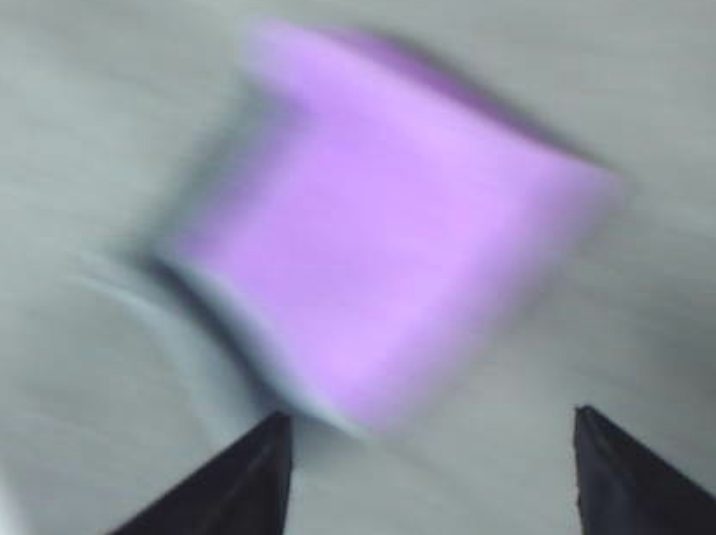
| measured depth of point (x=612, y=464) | 10 cm. |
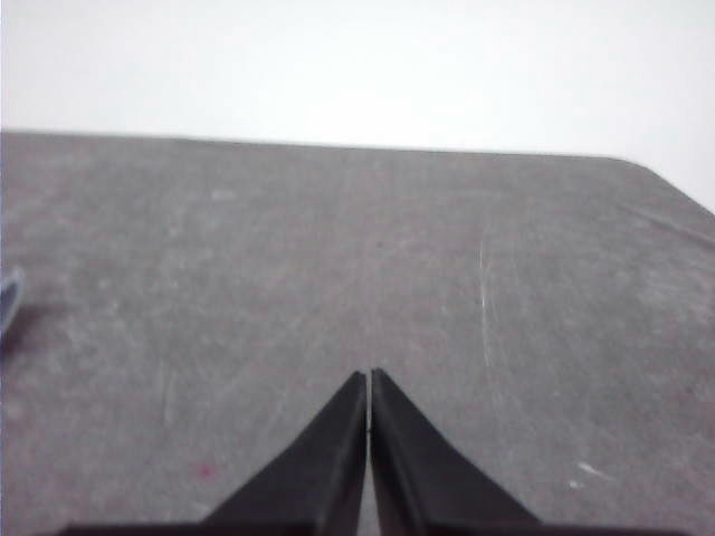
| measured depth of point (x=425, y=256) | 45 cm. |
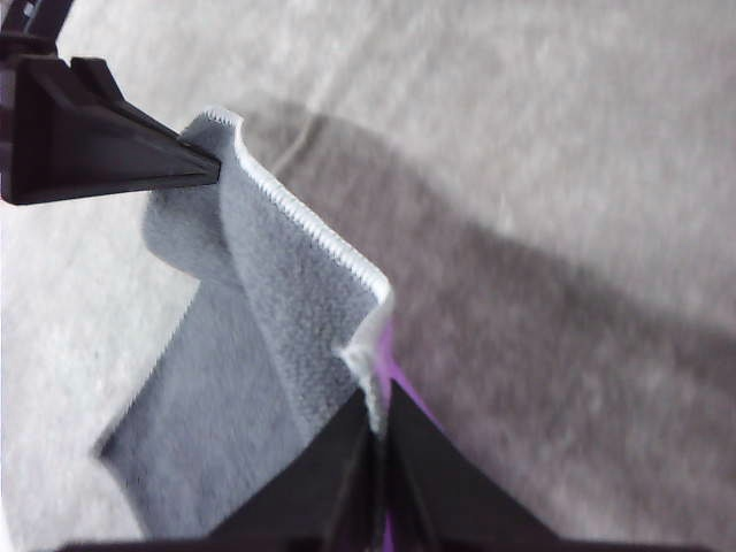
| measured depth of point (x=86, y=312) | 39 cm. |
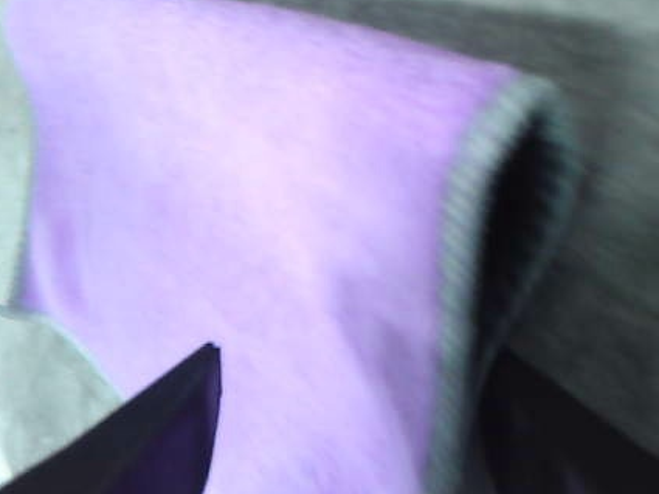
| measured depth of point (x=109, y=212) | 22 cm. |
